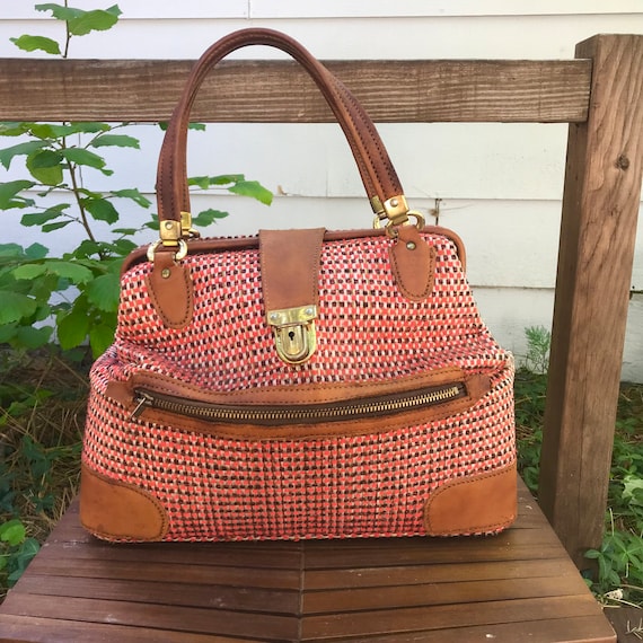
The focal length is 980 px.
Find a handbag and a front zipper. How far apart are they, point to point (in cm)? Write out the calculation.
Handbag: pixel (297, 371), depth ~ 81.5 cm
Front zipper: pixel (296, 410), depth ~ 80.2 cm
Offset in the image plane ~ 3.1 cm
Depth offset = 81.5 - 80.2 = 1.3 cm
Total distance = sqrt(offset in the image plane**2 + depth offset**2) = sqrt(3.1**2 + 1.3**2) = 3.4 cm
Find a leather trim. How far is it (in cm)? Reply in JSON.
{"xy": [307, 430], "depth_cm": 81.2}
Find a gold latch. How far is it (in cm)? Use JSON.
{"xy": [294, 333], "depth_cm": 80.9}
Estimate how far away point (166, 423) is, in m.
0.82
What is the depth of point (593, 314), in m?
0.97
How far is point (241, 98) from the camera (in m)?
0.93
